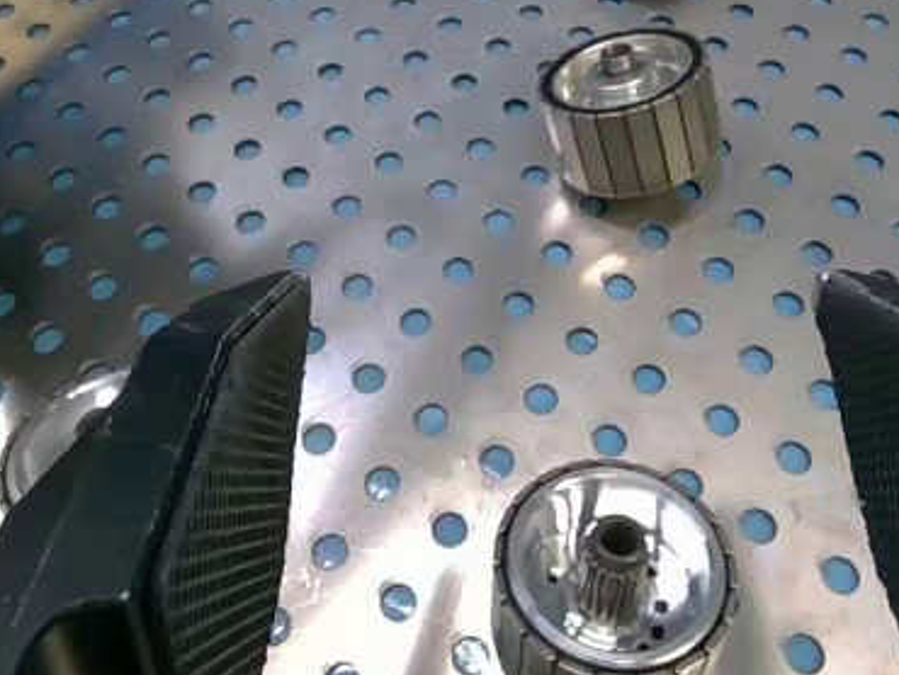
What's the actual width across the metal roller seen at 625,100? Answer: Around 0.035m
